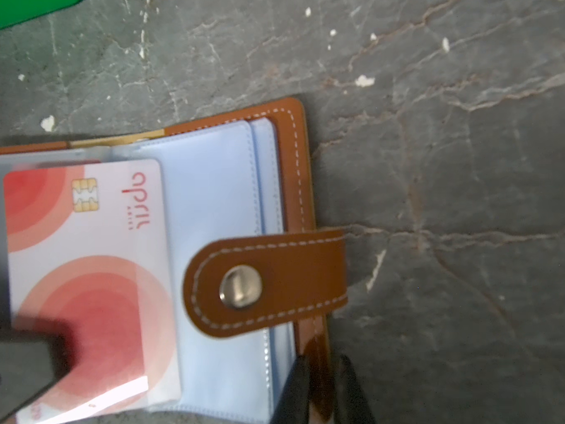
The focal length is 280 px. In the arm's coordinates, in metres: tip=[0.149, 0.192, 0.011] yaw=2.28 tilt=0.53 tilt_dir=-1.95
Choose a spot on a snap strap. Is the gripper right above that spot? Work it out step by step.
Snap strap: at (295, 278)
Going straight down, the gripper lands at: (319, 369)
Error right in the picture ≈ -0.002 m
Error up in the picture ≈ 0.033 m
Picture right, in the arm's axes = (cos(yaw), sin(yaw)) = (cos(2.28), sin(2.28)) = (-0.651, 0.759)
Picture up, in the arm's axes = (-sin(yaw), cos(yaw)) = (-0.759, -0.651)
Move = error right × picture right + error up × picture up = -0.002 × (-0.651, 0.759) + 0.033 × (-0.759, -0.651) = (-0.024, -0.023) m
New position = tip + move = (0.149, 0.192) + (-0.024, -0.023) = (0.125, 0.169) m
Length of the move = √((-0.024)² + (-0.023)²) = 0.033 m
Lined up (within 0.02 m)? 0.033 ≥ 0.02, so no
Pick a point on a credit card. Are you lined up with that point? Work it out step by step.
Credit card: at (115, 226)
Going straight down, the gripper lands at: (319, 369)
Error right in the picture ≈ -0.074 m
Error up in the picture ≈ 0.045 m
Picture right, in the arm's axes = (cos(yaw), sin(yaw)) = (cos(2.28), sin(2.28)) = (-0.651, 0.759)
Picture up, in the arm's axes = (-sin(yaw), cos(yaw)) = (-0.759, -0.651)
Move = error right × picture right + error up × picture up = -0.074 × (-0.651, 0.759) + 0.045 × (-0.759, -0.651) = (0.014, -0.085) m
New position = tip + move = (0.149, 0.192) + (0.014, -0.085) = (0.163, 0.107) m
Length of the move = √(0.014² + (-0.085)²) = 0.086 m
Lined up (within 0.02 m)? 0.086 ≥ 0.02, so no
